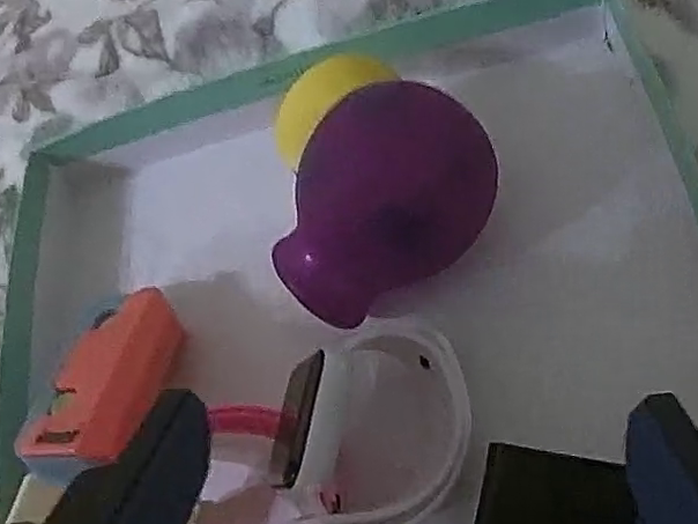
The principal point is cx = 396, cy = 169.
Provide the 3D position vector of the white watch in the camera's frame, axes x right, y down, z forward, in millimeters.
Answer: -7, 66, 199
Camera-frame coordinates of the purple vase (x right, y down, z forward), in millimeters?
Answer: -5, -5, 182
